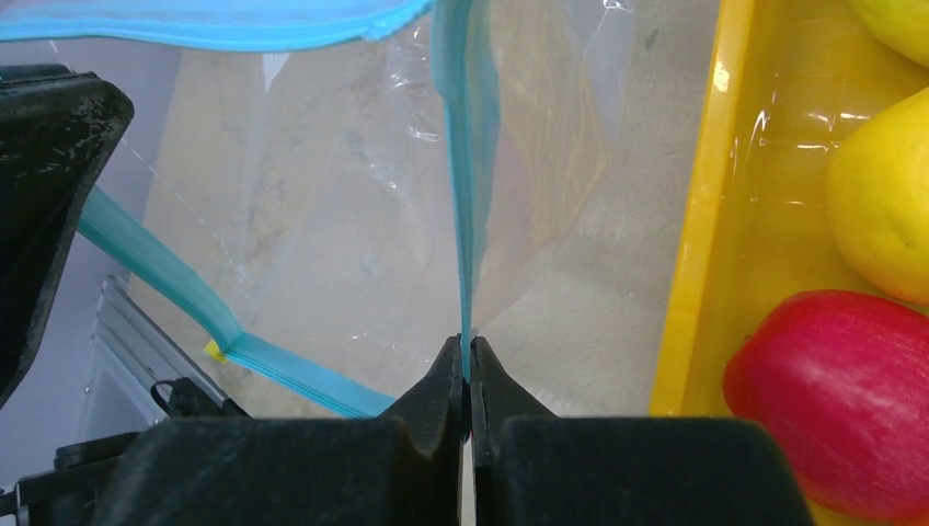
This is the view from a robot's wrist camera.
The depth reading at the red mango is 14.7 centimetres.
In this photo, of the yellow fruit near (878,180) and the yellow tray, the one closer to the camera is the yellow fruit.
